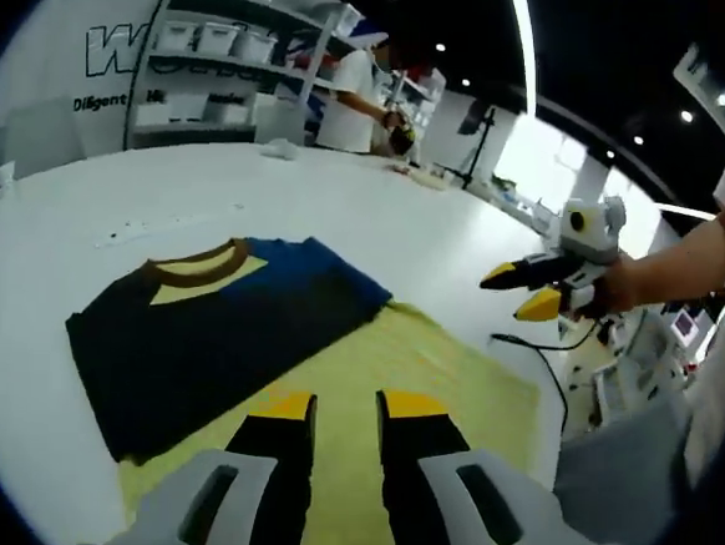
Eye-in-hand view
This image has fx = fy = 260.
Q1. What's the camera's distance to the point at x=213, y=336?
A) 12.1 inches B) 7.7 inches
A1. B

Q2. Where along the depth axis is the flat pale-yellow template sheet at x=450, y=372, counting from the camera?
A) 14.6 inches B) 5.0 inches C) 7.2 inches D) 10.2 inches
A2. D

Q3. What's farther from the viewpoint: the point at x=374, y=376 or the point at x=573, y=192?
A) the point at x=573, y=192 B) the point at x=374, y=376
A3. A

Q4. does the camera sit more than 20 inches from the point at x=460, y=235
A) Yes B) No
A4. A

Q5. Which is more close to camera, the point at x=429, y=358 or the point at x=477, y=238?
A) the point at x=477, y=238 B) the point at x=429, y=358
A5. B

Q6. Find the distance between the point at x=501, y=414 and the camera.
A) 8.8 inches B) 6.2 inches
A6. A

Q7. Distance of the flat pale-yellow template sheet at x=450, y=372 relative to the point at x=429, y=358?
A) 1.1 inches B) 0.4 inches C) 2.0 inches D) 0.6 inches
A7. A

